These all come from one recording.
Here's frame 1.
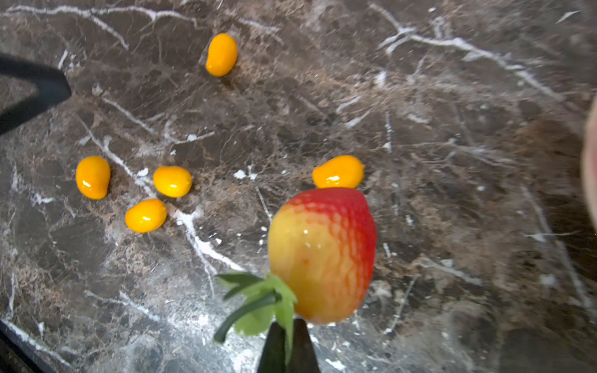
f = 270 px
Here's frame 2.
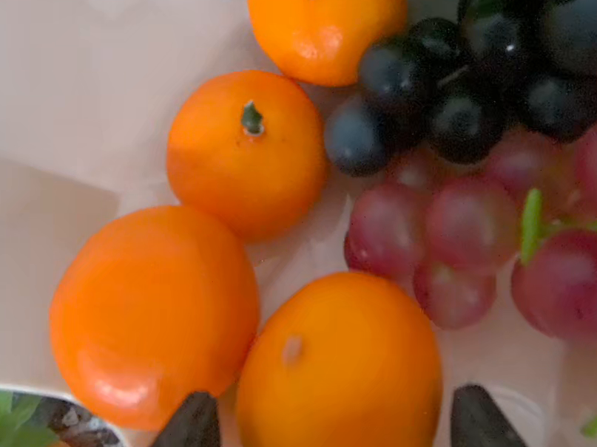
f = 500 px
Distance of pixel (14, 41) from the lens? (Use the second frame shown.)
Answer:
137 millimeters.
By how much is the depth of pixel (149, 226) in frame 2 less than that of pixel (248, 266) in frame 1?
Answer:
117 millimeters.
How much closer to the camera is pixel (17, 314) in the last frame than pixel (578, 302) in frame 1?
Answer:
55 millimeters.
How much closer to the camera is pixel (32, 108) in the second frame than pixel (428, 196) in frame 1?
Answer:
75 millimeters.
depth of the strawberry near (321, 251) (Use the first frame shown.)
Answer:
81 millimeters.
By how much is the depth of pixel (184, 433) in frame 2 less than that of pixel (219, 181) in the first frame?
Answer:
158 millimeters.
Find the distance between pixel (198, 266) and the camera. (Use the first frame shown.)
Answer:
234 millimeters.
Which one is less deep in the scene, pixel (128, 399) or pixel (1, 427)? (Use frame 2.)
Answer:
Pixel (128, 399).
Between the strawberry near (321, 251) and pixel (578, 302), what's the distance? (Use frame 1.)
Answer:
213 millimeters.
